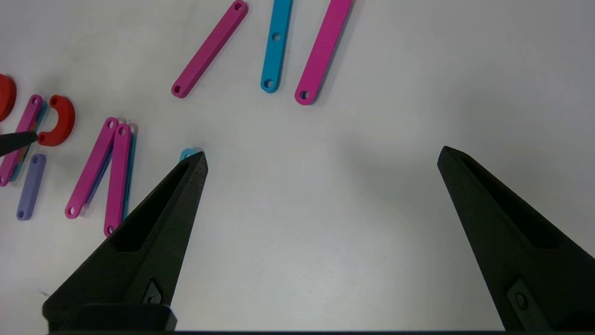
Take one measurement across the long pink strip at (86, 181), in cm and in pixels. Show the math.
Physical size ≈ 13.1 cm
Endpoints: (70, 218), (115, 118)
Size in pixels = sqrt((115 - 70)^2 + (218 - 118)^2) = 110 px
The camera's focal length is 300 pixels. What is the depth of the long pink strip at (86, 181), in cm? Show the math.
Distance = focal length * physical size / size in pixels = 300 * 13.1 / 110 = 35.7 cm
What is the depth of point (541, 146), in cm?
24.0
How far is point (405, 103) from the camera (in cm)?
27.4
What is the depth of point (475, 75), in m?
0.260
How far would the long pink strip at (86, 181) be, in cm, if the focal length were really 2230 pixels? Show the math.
Distance = focal length * physical size / size in pixels = 2230 * 13.1 / 110 = 265.6 cm
